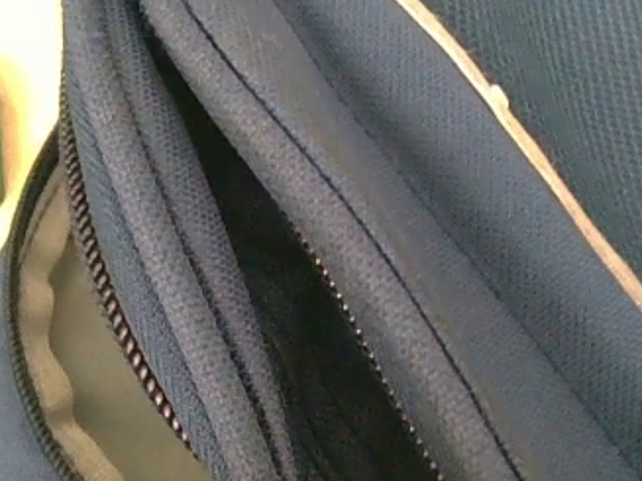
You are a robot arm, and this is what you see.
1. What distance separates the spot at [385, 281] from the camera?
8.7 cm
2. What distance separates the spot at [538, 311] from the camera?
12.6 cm
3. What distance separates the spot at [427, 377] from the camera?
8.5 cm
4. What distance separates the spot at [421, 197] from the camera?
12.7 cm
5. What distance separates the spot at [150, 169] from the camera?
8.6 cm
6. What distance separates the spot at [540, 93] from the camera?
14.8 cm
